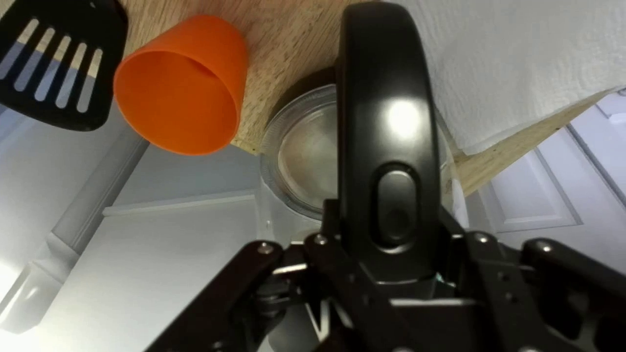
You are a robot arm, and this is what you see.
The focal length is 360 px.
Operator: Which sits closer to the camera, the black handle seen at <391, 122> or pixel <43, 103>, in this frame? Tell me briefly.
Robot: That's the black handle seen at <391, 122>.
Operator: depth check: pixel <100, 298> beyond pixel <241, 84>? Reply YES or NO.
Robot: YES
Operator: Has pixel <582, 236> got more than 2000 millimetres of space between it and the camera? Reply YES or NO.
Robot: NO
